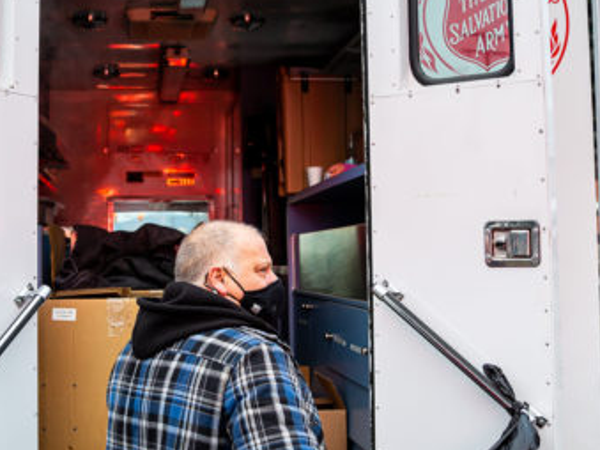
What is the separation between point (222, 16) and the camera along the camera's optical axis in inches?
235

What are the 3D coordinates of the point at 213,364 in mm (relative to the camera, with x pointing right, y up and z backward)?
(-202, -316, -1773)

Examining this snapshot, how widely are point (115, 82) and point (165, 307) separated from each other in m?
6.28

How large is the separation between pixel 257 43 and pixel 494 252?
4612mm

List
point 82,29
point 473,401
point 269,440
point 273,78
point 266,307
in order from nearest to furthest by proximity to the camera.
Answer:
point 269,440 < point 266,307 < point 473,401 < point 82,29 < point 273,78

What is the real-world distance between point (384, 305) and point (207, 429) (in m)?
0.97

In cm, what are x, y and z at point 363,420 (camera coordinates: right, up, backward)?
(27, -87, -357)

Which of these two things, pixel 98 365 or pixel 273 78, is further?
pixel 273 78

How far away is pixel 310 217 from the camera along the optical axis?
18.9 ft

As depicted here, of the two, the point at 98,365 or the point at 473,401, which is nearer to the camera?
the point at 473,401

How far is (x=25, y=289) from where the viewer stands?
239 centimetres

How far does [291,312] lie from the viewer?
544cm

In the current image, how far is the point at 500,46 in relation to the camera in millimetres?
2583

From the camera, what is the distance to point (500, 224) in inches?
97.6

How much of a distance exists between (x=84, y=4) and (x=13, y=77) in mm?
3363

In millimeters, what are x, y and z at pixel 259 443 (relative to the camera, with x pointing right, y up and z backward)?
(-93, -470, -1694)

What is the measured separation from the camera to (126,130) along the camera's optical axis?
8.34 metres

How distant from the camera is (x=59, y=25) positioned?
19.5 feet

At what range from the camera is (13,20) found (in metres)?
2.41

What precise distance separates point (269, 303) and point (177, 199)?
6419 mm

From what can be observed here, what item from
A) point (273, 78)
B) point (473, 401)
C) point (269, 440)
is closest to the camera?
point (269, 440)

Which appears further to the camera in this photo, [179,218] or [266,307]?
[179,218]

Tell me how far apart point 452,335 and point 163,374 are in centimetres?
105
